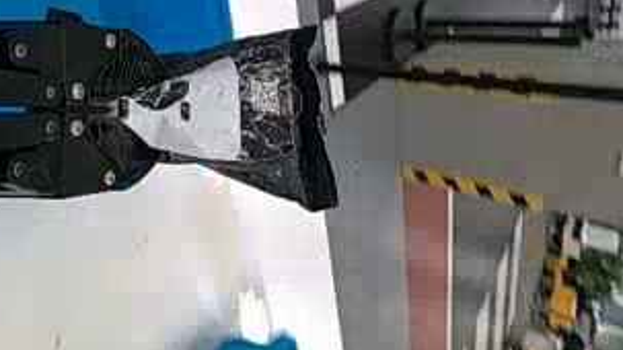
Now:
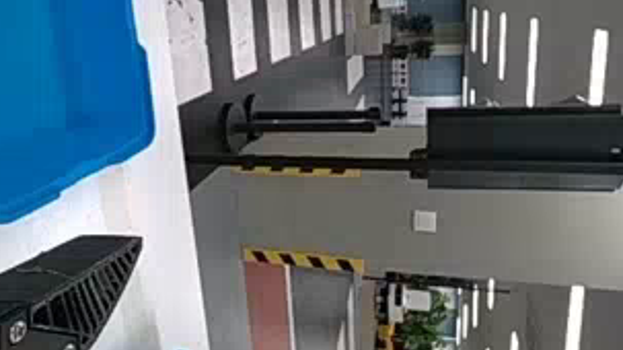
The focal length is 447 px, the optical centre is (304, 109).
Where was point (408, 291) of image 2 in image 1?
[590, 226]
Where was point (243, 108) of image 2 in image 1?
[413, 13]
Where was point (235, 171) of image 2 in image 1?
[399, 85]
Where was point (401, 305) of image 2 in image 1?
[580, 239]
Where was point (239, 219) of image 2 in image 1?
[401, 135]
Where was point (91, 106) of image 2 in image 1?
[148, 6]
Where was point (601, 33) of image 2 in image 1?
out of view
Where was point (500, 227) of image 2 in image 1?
out of view
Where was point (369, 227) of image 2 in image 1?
[555, 162]
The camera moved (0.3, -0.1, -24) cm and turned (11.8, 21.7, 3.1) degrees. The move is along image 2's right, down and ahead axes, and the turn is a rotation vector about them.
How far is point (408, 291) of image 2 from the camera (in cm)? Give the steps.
Same point in image 1: (590, 226)
Lens distortion: small
Corrected for the turn = (590, 226) rotated by (-11.8, -21.7, -3.1) degrees = (408, 295)
Shift in y = 295 - 291 = 4 px, too small to triangulate
Depth by eye ≈ 999.6 cm
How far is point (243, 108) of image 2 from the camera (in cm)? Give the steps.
Same point in image 1: (413, 13)
Lens distortion: small
Corrected for the turn = (413, 13) rotated by (-11.8, -21.7, -3.1) degrees = (238, 107)
Shift in x = 238 - 243 = -5 px, too small to triangulate
Depth by eye ≈ 302.2 cm
